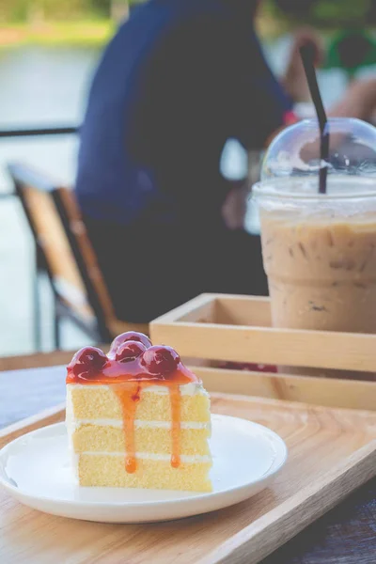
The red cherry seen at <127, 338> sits 34.5 inches from the camera.
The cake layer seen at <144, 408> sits 33.6 inches from the camera.
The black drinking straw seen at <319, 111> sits 41.7 inches from the camera.
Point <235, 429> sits 36.4 inches from the camera.
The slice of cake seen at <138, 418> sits 33.7 inches from the camera.
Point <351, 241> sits 41.3 inches from the camera.
